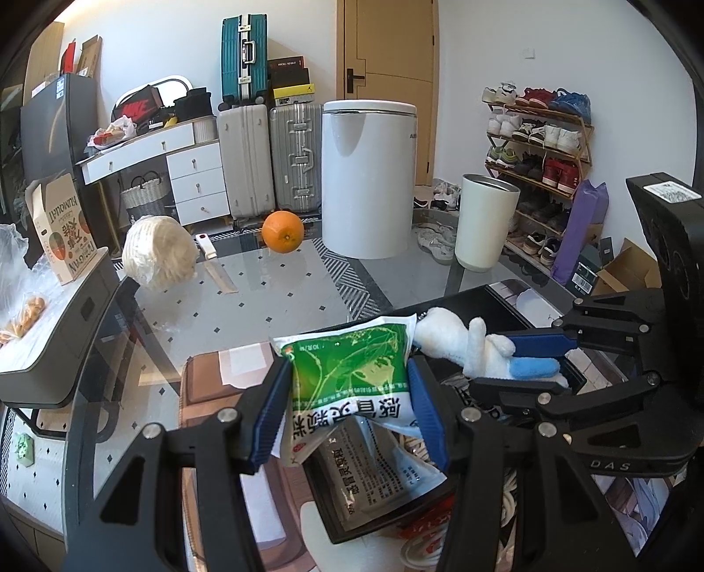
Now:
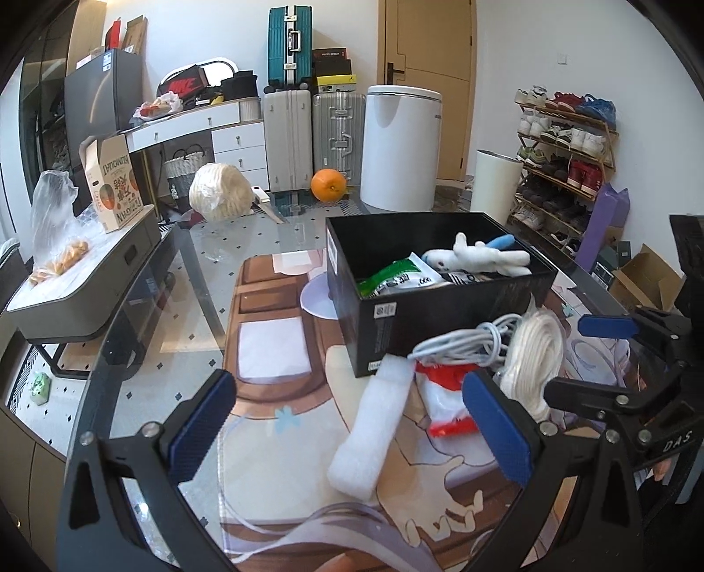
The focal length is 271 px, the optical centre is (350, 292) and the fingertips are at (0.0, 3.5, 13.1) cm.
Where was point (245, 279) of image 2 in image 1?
[190, 396]
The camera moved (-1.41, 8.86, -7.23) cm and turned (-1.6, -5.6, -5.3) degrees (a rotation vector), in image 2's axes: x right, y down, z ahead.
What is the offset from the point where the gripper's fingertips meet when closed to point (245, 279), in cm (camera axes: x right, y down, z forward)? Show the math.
Match in image 1: (190, 396)
Lens distortion: too large to triangulate
Estimated depth ≈ 28.5 cm
Right of the camera ≈ -11.6 cm
Down from the camera ≈ -1.5 cm
From the fingertips = (right, down, depth) - fingertips = (-11.6, -1.5, 28.5) - (0.0, 3.5, 13.1) = (-11.6, -5.0, 15.4) cm
Would the fingertips close on that exact spot? no
